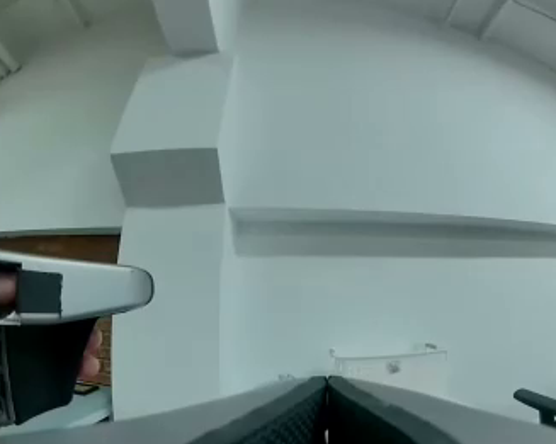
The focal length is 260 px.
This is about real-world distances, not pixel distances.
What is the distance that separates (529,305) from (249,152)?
1.54m

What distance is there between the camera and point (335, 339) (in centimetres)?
90.7

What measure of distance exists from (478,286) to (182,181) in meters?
1.32

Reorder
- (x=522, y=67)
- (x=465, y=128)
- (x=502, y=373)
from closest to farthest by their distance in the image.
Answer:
1. (x=502, y=373)
2. (x=465, y=128)
3. (x=522, y=67)

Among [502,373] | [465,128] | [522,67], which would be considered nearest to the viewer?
[502,373]

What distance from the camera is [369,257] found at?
1011mm

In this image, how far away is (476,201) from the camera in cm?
91.3

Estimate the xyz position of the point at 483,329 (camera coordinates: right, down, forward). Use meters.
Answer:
(0.919, 0.472, 0.859)

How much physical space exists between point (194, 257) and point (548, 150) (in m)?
1.96

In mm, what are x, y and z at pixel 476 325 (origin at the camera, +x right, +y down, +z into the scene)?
(880, 453, 868)

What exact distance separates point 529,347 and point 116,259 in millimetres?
2002

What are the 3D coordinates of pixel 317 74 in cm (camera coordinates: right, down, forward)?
(16.8, -72.7, 117.9)

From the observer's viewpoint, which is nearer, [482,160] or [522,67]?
[482,160]

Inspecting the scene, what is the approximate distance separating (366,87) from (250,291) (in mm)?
1081

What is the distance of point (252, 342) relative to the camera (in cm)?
92.5

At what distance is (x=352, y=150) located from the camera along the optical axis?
1013 millimetres

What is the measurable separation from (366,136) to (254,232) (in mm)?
622

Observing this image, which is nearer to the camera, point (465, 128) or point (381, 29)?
point (465, 128)

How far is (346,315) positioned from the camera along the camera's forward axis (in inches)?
36.89

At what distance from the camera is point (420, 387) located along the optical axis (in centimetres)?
55.0

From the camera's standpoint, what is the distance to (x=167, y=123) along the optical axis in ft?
2.89

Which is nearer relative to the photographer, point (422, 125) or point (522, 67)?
point (422, 125)

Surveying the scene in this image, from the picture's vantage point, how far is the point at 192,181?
89.0 centimetres
